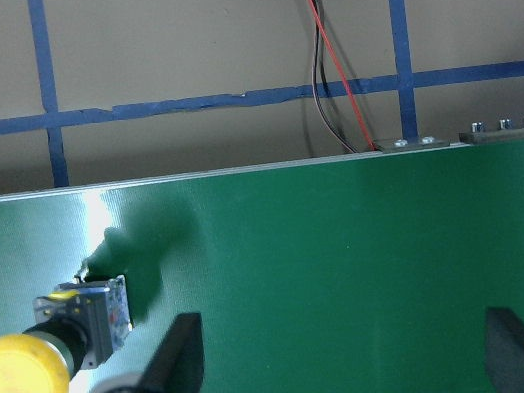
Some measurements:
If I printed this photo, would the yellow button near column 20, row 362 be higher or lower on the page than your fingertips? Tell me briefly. In the photo, the yellow button near column 20, row 362 appears lower than the fingertips.
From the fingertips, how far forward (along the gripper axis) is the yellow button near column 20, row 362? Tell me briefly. About 0.030 metres along the axis.
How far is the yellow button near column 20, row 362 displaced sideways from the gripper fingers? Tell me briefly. Approximately 0.132 metres to the left.
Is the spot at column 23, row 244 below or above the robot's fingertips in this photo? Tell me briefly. In the photo, the spot at column 23, row 244 is above the robot's fingertips.
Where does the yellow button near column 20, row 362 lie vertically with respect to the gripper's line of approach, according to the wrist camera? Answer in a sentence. Shift 0.034 metres down to line up.
